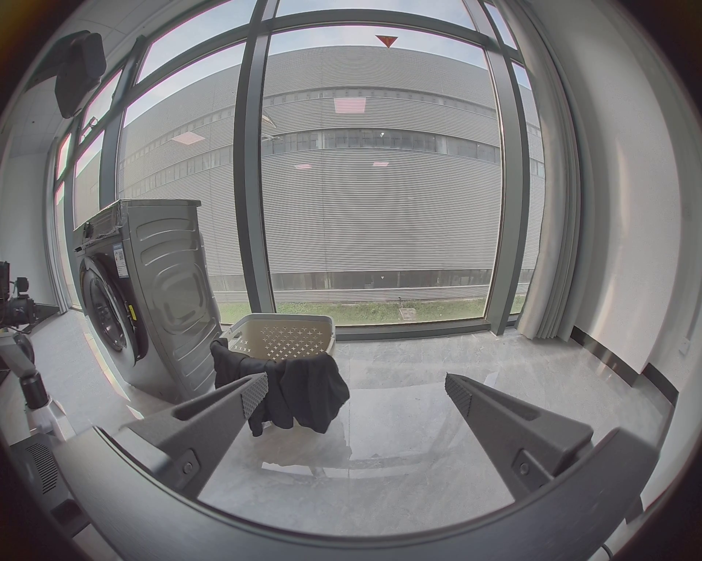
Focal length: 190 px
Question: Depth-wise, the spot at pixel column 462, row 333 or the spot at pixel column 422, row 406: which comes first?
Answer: That's the spot at pixel column 422, row 406.

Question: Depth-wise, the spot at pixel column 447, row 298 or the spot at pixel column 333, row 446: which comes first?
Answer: That's the spot at pixel column 333, row 446.

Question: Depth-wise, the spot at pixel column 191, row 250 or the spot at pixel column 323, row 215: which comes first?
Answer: That's the spot at pixel column 191, row 250.

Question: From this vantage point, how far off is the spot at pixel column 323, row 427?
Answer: It's roughly 44.7 cm from the lens.

